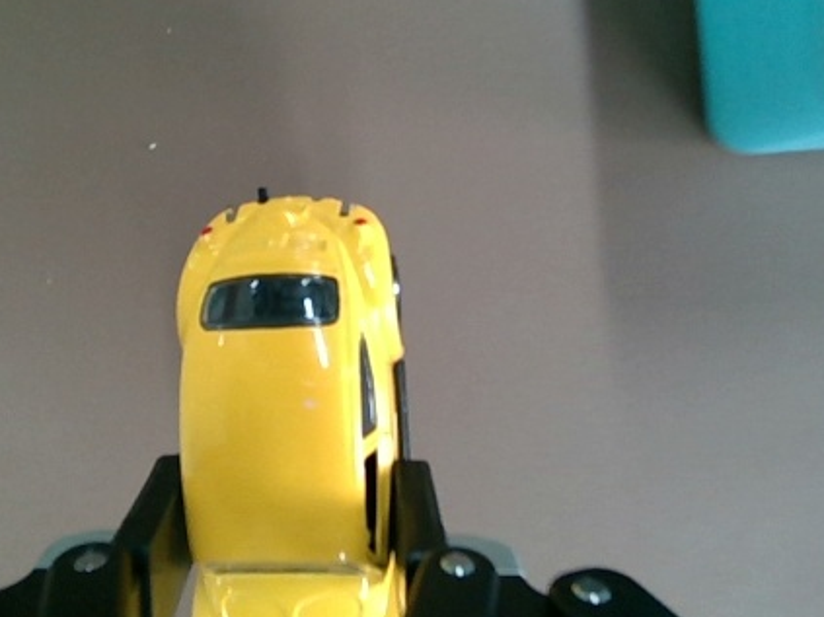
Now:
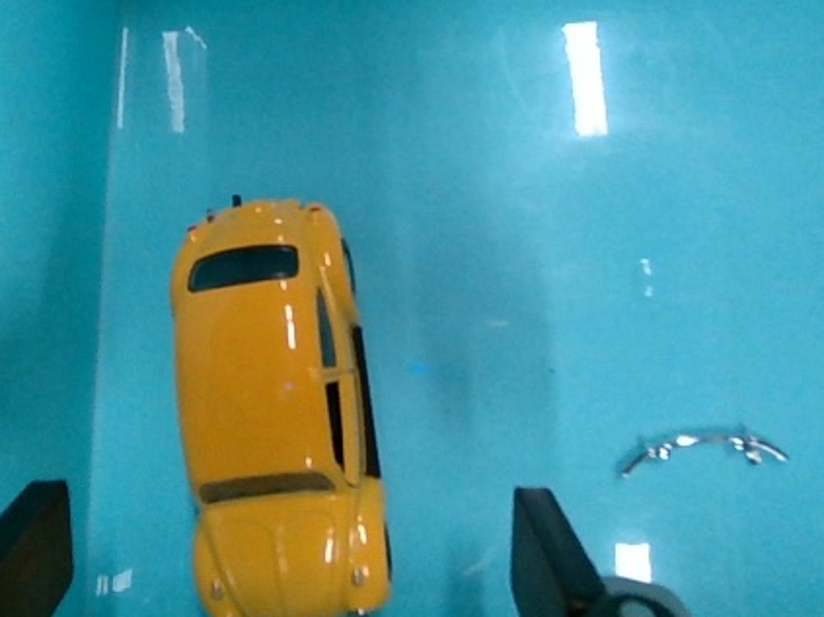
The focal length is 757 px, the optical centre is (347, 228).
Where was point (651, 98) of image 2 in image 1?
out of view
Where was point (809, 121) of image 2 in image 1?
out of view
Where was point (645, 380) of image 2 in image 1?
out of view
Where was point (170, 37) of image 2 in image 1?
out of view
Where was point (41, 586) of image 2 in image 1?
on the gripper
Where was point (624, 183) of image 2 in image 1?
out of view
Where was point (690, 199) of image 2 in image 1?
out of view
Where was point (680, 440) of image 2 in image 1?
out of view
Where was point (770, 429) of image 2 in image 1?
out of view
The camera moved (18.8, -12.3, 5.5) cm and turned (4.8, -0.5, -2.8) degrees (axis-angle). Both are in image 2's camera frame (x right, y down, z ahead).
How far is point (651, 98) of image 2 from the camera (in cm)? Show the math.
Match in image 1: out of view, so can't triangulate
Depth by eye ≈ 20.2 cm
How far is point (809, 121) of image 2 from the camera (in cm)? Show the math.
Match in image 1: out of view, so can't triangulate
Depth by eye ≈ 19.6 cm
